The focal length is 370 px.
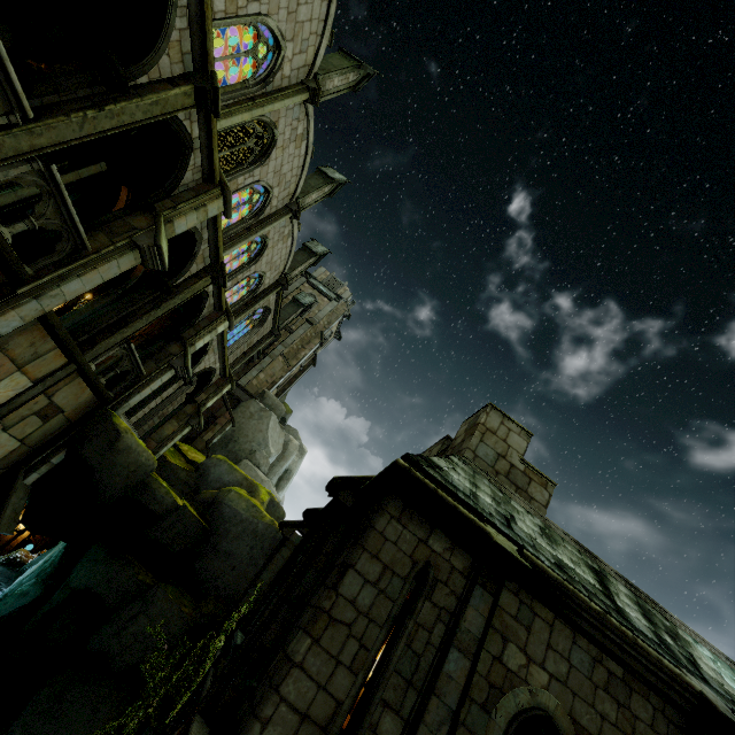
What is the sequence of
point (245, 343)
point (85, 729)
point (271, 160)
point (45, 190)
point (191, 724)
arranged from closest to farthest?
point (191, 724) < point (45, 190) < point (85, 729) < point (271, 160) < point (245, 343)

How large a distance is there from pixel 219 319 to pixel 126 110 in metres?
8.82

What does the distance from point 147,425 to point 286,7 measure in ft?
72.5

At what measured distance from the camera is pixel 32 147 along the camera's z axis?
252 inches

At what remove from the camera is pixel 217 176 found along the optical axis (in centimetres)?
1057

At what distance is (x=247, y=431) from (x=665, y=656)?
25.5m

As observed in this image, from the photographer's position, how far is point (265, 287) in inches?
966

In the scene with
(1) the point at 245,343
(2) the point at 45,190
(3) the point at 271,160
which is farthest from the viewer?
(1) the point at 245,343

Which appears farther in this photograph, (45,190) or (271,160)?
(271,160)

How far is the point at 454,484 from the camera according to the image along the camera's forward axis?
21.8 feet

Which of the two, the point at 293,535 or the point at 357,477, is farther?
the point at 293,535

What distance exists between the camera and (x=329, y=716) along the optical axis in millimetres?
4391

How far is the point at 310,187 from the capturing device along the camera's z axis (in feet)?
69.5

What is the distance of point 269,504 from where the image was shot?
20.7 m

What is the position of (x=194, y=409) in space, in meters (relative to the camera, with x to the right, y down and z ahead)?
(-9.02, 2.19, 19.19)

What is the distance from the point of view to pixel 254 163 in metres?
16.1

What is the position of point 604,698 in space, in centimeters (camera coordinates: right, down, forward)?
(338, 472, 524)

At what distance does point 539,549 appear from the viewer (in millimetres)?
6477

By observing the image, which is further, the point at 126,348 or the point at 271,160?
the point at 271,160

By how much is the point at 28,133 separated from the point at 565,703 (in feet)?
39.8

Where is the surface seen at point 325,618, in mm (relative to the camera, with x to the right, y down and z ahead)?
(-554, 3318, 4859)

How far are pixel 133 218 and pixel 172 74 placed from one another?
11.0ft

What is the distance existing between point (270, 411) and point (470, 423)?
2186cm
